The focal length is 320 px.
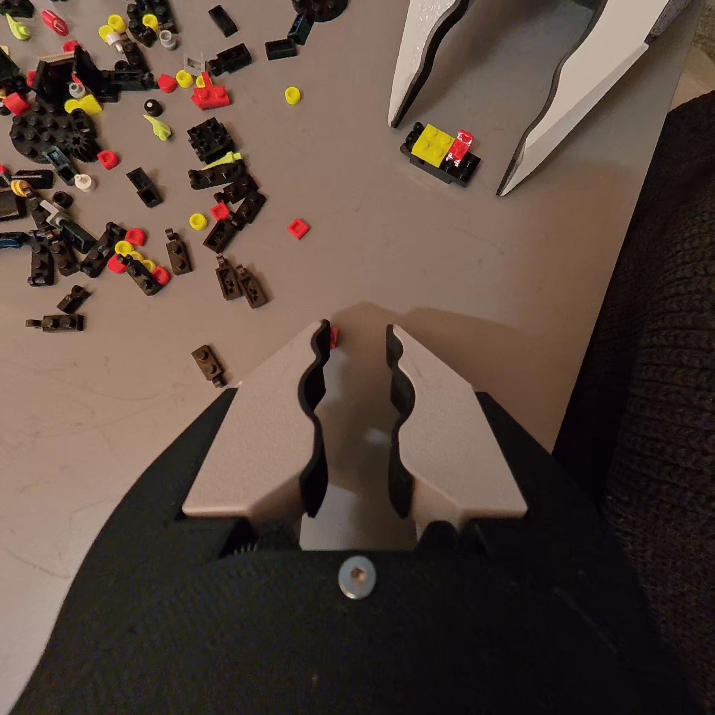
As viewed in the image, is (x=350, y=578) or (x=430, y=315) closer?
(x=350, y=578)

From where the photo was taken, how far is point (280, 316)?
0.159m

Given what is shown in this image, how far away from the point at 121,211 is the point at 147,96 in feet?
0.214

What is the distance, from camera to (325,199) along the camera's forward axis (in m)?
0.166

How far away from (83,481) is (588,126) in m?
0.311

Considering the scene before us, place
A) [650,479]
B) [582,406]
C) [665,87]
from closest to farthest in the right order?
[650,479]
[582,406]
[665,87]

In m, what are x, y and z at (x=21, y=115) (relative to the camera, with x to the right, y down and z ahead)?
(-0.173, -0.125, 0.169)

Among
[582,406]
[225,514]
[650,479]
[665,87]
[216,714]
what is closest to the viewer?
[216,714]

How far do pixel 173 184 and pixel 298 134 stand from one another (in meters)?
0.071

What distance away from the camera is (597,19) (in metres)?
0.114

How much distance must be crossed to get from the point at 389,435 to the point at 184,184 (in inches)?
6.52

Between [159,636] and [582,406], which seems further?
[582,406]

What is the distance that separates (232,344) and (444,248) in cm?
11.7

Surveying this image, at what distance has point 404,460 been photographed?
0.073 metres

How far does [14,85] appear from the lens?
0.170m

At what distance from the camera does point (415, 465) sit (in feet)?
0.237

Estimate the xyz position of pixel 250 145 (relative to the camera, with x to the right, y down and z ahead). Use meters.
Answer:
(-0.056, -0.112, 0.170)

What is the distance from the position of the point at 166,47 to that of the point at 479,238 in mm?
198

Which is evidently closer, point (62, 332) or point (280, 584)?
point (280, 584)

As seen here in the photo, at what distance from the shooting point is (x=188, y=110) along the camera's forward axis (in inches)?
6.79

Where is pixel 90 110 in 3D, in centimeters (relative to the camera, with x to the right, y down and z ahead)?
(-13.9, -13.0, 17.1)

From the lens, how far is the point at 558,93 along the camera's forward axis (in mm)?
128

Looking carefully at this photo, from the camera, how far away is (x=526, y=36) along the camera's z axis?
176 millimetres
